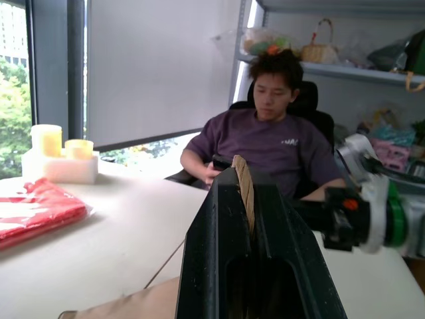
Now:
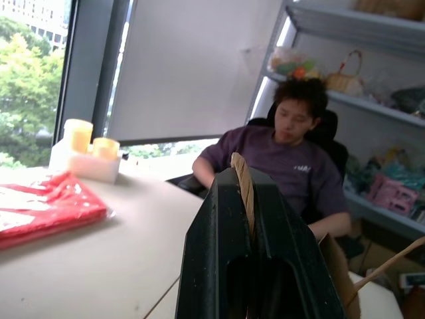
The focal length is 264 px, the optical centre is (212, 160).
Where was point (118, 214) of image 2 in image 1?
[99, 211]
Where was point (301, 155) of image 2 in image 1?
[286, 129]
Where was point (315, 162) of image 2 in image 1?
[301, 134]
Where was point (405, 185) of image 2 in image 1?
[395, 143]
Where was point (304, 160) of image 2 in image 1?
[290, 134]
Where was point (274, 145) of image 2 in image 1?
[258, 124]
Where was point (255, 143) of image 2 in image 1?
[238, 125]
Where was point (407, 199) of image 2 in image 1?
[400, 157]
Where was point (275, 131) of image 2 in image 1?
[257, 110]
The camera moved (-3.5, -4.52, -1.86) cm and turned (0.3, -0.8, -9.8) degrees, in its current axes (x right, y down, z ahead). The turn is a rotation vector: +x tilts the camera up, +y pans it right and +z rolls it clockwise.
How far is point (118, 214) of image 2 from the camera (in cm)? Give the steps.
Match in image 1: (99, 211)
Lens distortion: small
Without the rotation = (99, 211) rotated by (-0.3, 0.8, 9.8) degrees = (96, 193)
Parallax in x = 96 - 118 = -22 px
Pixels from centre = 96 - 212 = -116 px
Depth = (focal length * move right - pixels from centre * move ahead) / parallax = (264 * (-3.5) - (-116) * (-1.86)) / (-22) = (-924 - 215.76) / (-22) = -1139.76 / (-22) = 51.8 cm
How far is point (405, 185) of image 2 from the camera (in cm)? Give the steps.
Match in image 1: (395, 143)
Lens distortion: small
Without the rotation = (395, 143) rotated by (-0.3, 0.8, 9.8) degrees = (401, 176)
Parallax in y = 176 - 185 = -9 px, too small to triangulate
Estimated depth ~ 130.3 cm
